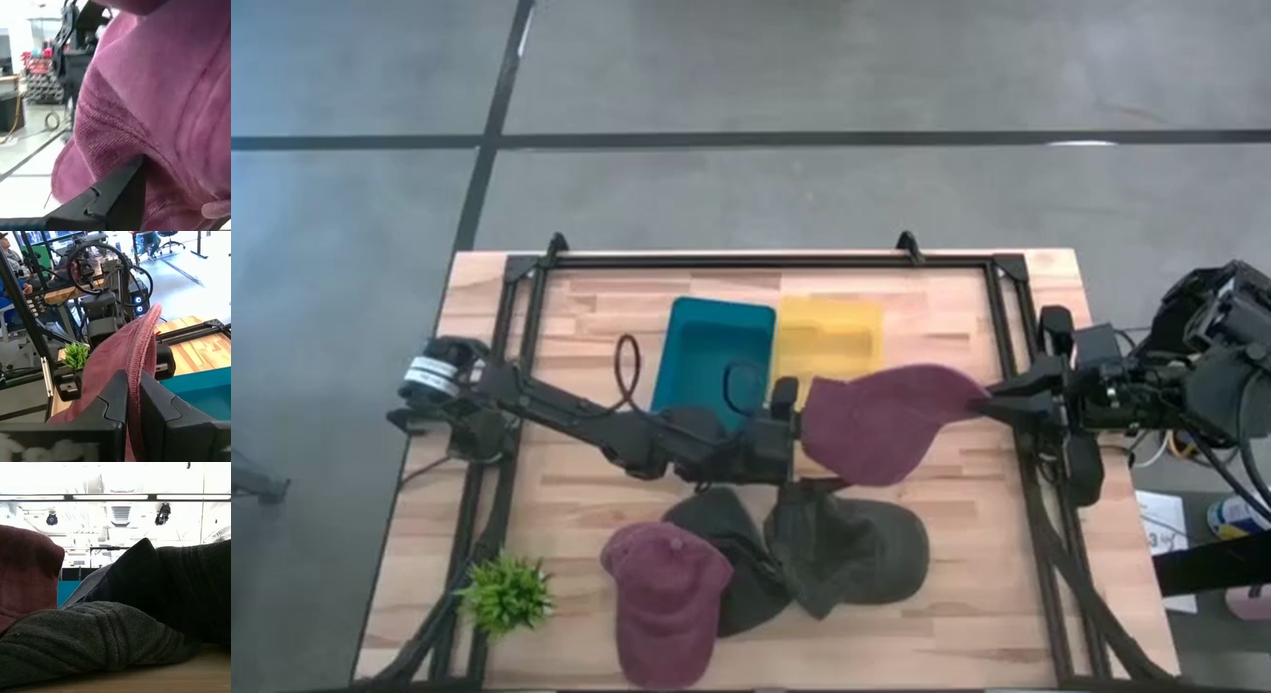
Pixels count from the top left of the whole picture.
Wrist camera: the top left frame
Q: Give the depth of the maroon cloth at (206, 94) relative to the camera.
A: About 8.1 centimetres.
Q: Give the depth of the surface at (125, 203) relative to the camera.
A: About 7.4 centimetres.
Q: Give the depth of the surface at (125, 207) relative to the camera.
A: About 7.4 centimetres.
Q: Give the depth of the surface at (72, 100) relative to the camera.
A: About 49.7 centimetres.
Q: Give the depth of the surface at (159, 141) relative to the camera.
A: About 9.3 centimetres.
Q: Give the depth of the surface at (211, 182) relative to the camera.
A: About 7.9 centimetres.
